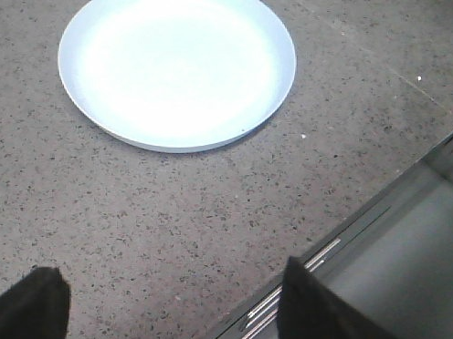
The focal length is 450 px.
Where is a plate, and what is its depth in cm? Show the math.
Location: (176, 77)
Opposite edges: (60, 76), (293, 76)
Size in pixels = 293 - 60 = 233 px
Actual size ~ 17.8 cm
Distance = focal length * actual size / size in pixels = 450 * 17.8 / 233 = 34.4 cm
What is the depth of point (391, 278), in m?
1.149
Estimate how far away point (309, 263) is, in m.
0.317
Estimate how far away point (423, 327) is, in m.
1.093
